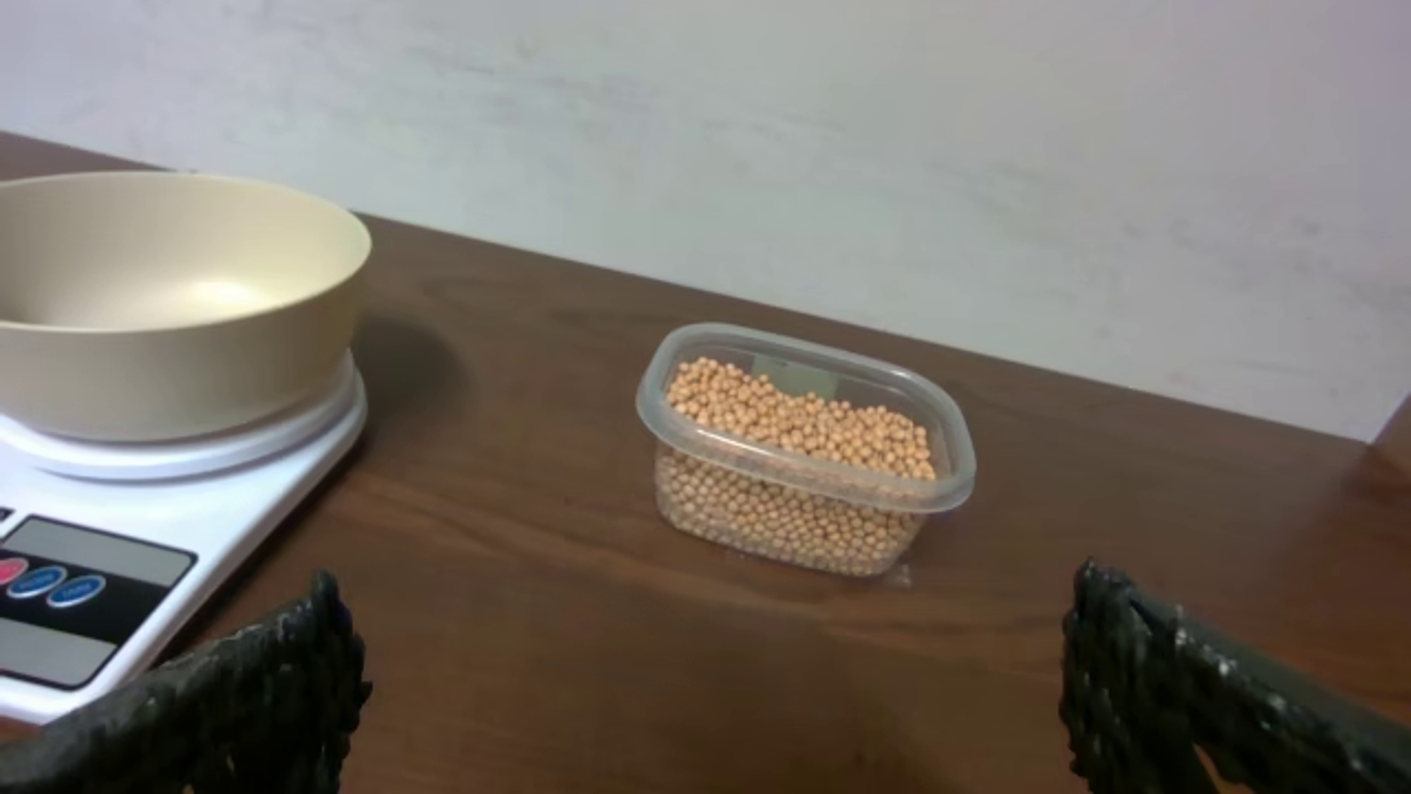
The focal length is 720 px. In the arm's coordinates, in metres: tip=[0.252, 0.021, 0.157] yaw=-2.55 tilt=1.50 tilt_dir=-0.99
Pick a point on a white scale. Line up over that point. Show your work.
White scale: at (135, 519)
Spot straight below the gripper: below the image
Offset right in the image ≈ -0.200 m
Offset up in the image ≈ 0.147 m
Image right, in the arm's axes = (cos(yaw), sin(yaw)) = (cos(-2.55), sin(-2.55)) = (-0.830, -0.558)
Image up, in the arm's axes = (-sin(yaw), cos(yaw)) = (0.558, -0.830)
Move = offset right * image right + offset up * image up = -0.200 * (-0.830, -0.558) + 0.147 * (0.558, -0.830) = (0.248, -0.010) m
New position = tip + move = (0.252, 0.021) + (0.248, -0.010) = (0.500, 0.011) m
Distance to move = sqrt(0.248^2 + (-0.010)^2) = 0.248 m
Already lined up (within 0.02 m)? 0.248 >= 0.02, so no
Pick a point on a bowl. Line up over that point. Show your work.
Bowl: at (184, 285)
Spot straight below the gripper: below the image
Offset right in the image ≈ -0.254 m
Offset up in the image ≈ 0.274 m
Image right, in the arm's axes = (cos(yaw), sin(yaw)) = (cos(-2.55), sin(-2.55)) = (-0.830, -0.558)
Image up, in the arm's axes = (-sin(yaw), cos(yaw)) = (0.558, -0.830)
Move = offset right * image right + offset up * image up = -0.254 * (-0.830, -0.558) + 0.274 * (0.558, -0.830) = (0.364, -0.086) m
New position = tip + move = (0.252, 0.021) + (0.364, -0.086) = (0.616, -0.065) m
Distance to move = sqrt(0.364^2 + (-0.086)^2) = 0.374 m
Already lined up (within 0.02 m)? 0.374 >= 0.02, so no
